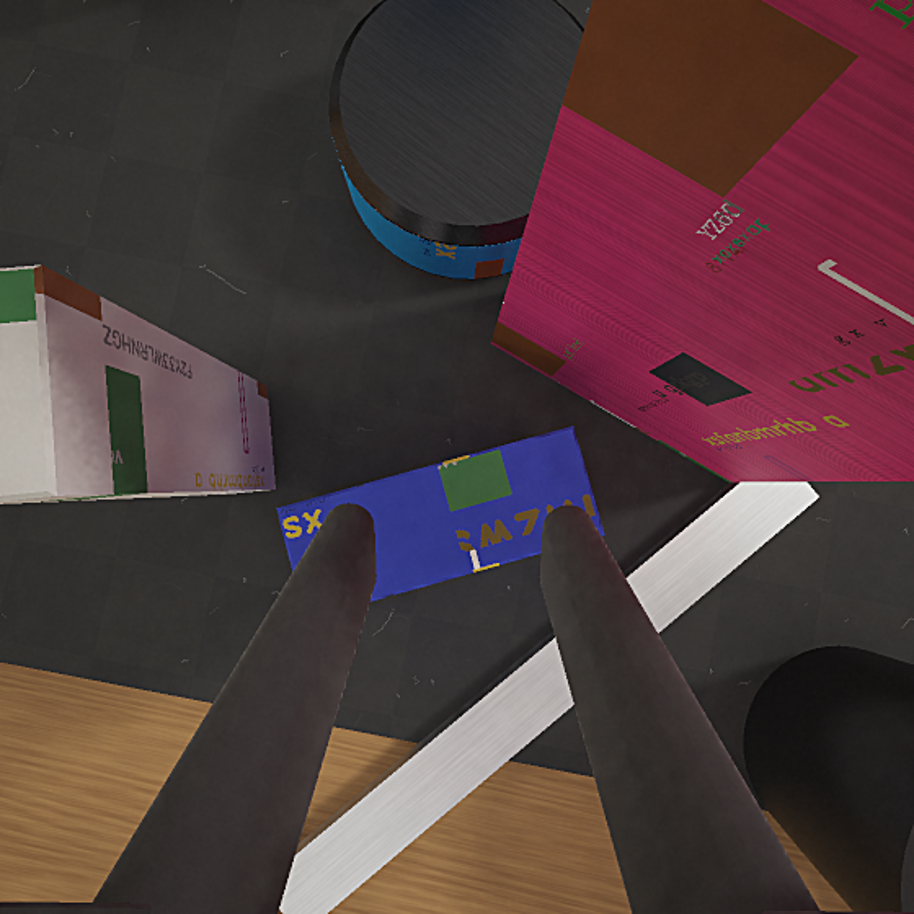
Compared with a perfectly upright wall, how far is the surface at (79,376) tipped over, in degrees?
0
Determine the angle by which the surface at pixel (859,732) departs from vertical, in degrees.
2
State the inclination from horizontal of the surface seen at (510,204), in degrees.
0
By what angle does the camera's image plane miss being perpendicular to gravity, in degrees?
3
